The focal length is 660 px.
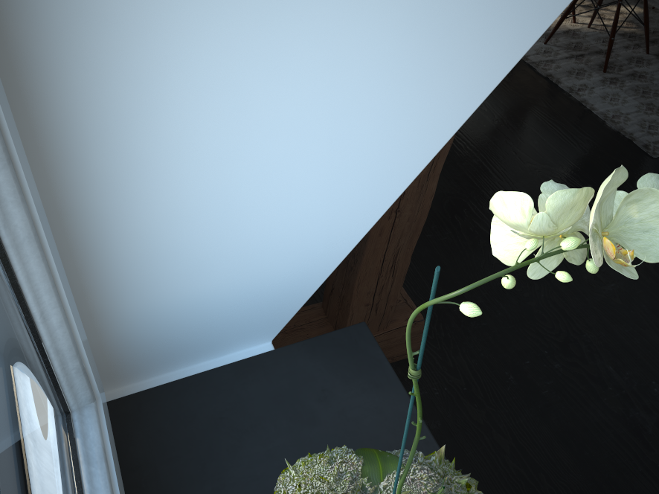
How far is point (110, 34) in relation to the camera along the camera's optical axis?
18.9 inches

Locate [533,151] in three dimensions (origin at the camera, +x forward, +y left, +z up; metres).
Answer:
(2.79, -0.87, 0.41)

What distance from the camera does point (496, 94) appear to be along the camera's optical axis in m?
3.13

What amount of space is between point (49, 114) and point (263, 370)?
0.37 m

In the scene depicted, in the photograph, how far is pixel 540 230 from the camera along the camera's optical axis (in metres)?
0.29

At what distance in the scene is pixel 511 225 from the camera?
300mm

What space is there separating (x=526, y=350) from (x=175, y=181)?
64.2 inches

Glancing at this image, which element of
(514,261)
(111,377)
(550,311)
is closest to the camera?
(514,261)

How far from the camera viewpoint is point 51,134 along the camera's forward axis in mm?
513

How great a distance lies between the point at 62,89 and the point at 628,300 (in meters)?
2.06

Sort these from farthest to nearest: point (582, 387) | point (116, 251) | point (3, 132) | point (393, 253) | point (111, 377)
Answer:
point (582, 387), point (393, 253), point (111, 377), point (116, 251), point (3, 132)

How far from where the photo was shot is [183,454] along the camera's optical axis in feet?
2.22

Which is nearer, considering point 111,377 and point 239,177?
point 239,177

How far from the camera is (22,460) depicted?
14.6 feet

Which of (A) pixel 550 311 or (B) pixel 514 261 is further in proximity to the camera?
(A) pixel 550 311

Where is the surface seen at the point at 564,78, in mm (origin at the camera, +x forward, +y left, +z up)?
(3263, -1182, 846)

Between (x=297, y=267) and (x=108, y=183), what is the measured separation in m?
0.23

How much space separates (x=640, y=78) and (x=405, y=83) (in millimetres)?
3147

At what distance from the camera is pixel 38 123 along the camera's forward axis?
1.65 ft

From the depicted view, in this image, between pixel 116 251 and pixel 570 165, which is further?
pixel 570 165

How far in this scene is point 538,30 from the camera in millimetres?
637

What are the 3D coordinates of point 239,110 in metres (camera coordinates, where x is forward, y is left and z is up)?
(0.56, 0.08, 0.12)

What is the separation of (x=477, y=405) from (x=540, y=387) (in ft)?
0.67
